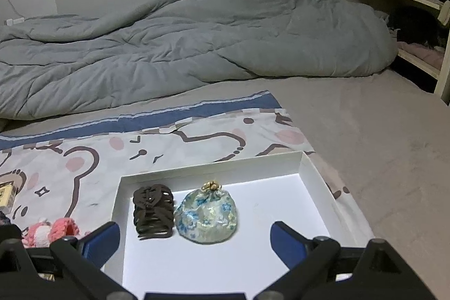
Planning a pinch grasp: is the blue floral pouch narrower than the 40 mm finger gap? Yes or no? no
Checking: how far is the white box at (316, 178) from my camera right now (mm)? 370 mm
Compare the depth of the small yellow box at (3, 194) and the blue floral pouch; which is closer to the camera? the blue floral pouch
